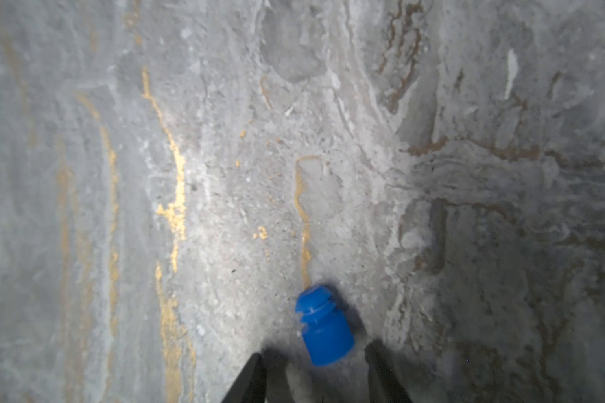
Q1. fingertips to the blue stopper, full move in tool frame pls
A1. right 0.002 m, up 0.018 m, back 0.000 m

